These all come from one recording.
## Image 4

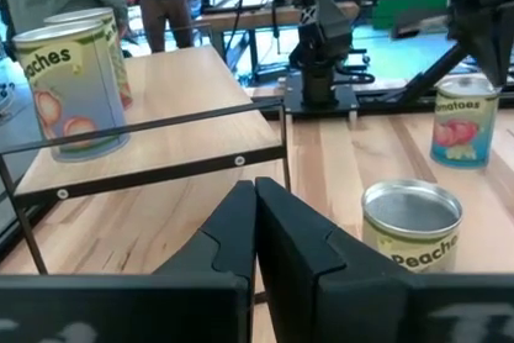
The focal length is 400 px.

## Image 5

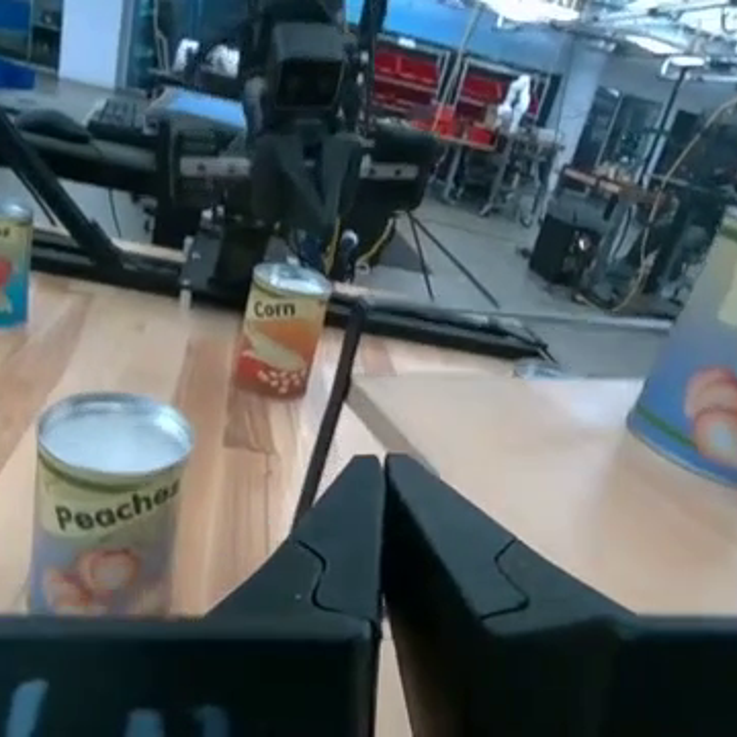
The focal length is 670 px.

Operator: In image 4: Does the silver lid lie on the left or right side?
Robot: right
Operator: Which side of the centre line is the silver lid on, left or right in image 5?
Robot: left
